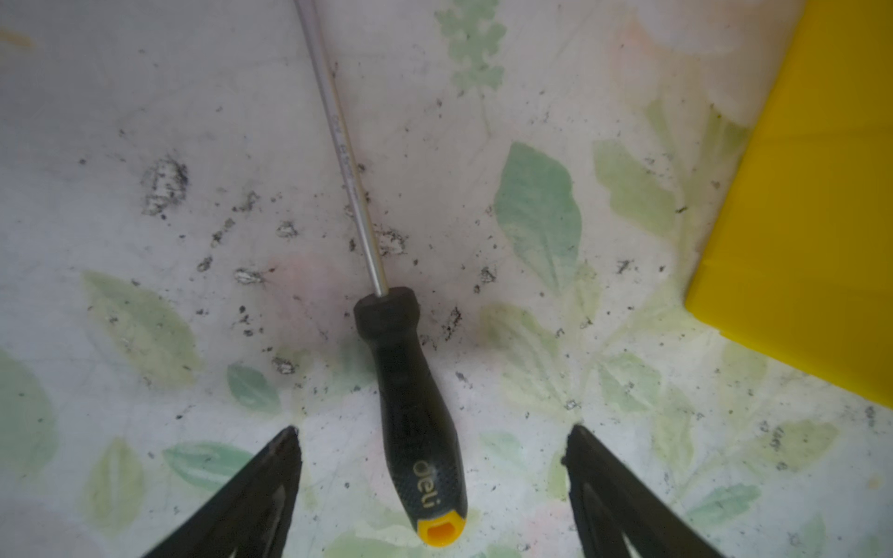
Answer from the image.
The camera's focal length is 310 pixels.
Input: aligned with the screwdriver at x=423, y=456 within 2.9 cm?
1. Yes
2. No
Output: 1. Yes
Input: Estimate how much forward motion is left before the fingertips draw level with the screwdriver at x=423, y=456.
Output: 0.8 cm.
